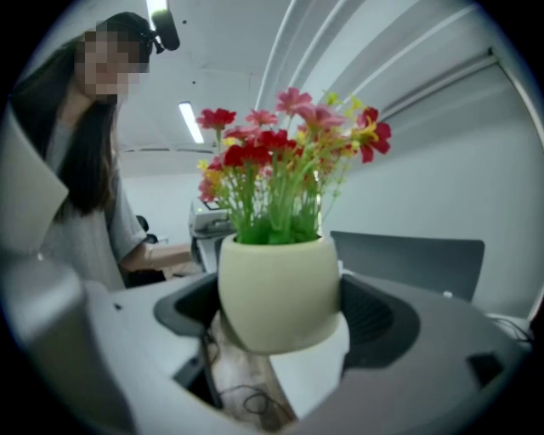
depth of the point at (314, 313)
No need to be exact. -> 3in
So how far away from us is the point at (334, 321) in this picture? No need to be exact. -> 3in
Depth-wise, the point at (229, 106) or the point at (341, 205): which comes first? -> the point at (341, 205)
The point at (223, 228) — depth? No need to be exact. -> 8in
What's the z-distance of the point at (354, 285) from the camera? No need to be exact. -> 3in
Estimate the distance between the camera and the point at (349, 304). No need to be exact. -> 3in
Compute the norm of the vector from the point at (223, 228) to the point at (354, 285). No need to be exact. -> 8in
